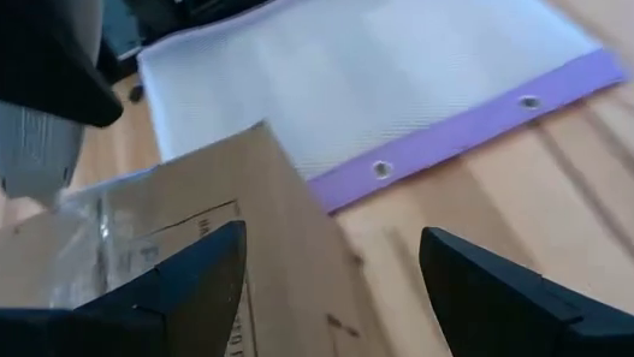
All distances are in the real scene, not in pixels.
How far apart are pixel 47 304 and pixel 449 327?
152 mm

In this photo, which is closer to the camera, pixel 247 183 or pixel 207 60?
pixel 247 183

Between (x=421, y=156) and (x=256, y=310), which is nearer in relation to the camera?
(x=256, y=310)

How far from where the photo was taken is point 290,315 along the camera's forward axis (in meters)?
0.13

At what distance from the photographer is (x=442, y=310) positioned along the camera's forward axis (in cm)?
9.4

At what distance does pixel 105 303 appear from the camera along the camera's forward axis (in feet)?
0.20

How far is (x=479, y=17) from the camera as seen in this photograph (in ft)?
1.03

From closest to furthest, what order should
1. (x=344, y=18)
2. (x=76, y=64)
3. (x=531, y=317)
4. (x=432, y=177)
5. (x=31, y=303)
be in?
(x=531, y=317), (x=76, y=64), (x=31, y=303), (x=432, y=177), (x=344, y=18)

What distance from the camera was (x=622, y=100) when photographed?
0.836ft

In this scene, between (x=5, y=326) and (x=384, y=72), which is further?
(x=384, y=72)

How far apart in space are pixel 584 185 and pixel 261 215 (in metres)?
0.20

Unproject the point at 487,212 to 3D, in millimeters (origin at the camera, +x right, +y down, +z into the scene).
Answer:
(106, 21, 247)

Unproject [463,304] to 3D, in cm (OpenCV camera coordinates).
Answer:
(3.1, 2.7, 8.4)

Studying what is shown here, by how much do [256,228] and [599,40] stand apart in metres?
0.28

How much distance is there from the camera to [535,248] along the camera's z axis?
231 mm

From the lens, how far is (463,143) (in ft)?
0.89

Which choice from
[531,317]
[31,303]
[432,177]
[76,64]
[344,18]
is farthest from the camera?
[344,18]

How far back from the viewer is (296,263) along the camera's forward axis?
0.15 m

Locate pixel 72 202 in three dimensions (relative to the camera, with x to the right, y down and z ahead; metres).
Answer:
(-0.111, 0.011, 0.170)

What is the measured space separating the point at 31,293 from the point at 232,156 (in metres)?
0.10

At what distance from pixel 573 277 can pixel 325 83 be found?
0.722ft

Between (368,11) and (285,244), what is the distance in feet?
0.92

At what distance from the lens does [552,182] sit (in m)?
0.24
